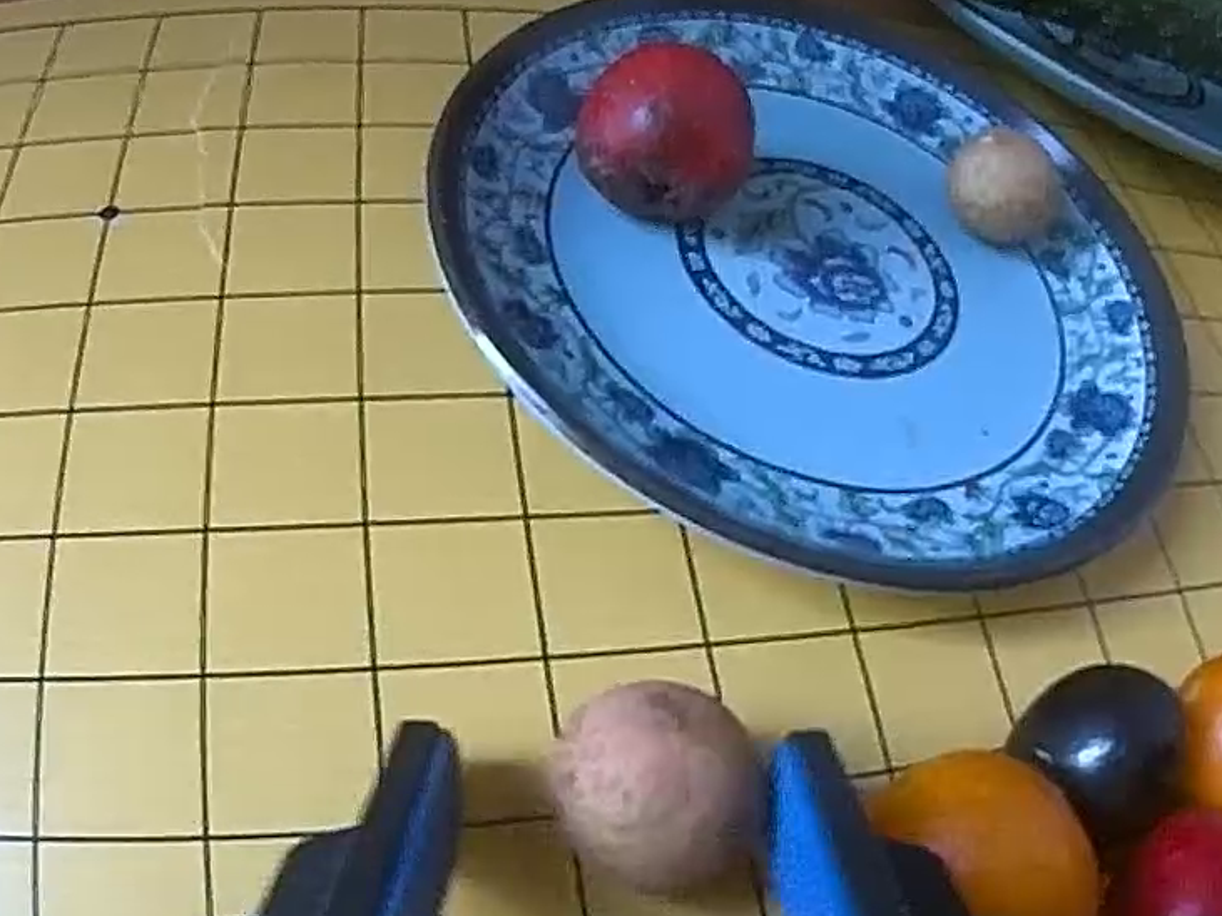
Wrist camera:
Cutting away the image from the bottom up, is the round red fruit at pixel [661, 131] gone before the brown round fruit at pixel [651, 779]? Return JSON.
=> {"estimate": "no"}
If the camera were focused on the round red fruit at pixel [661, 131], would switching to the brown round fruit at pixel [651, 779] mean focusing nearer? Return JSON.
=> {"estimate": "yes"}
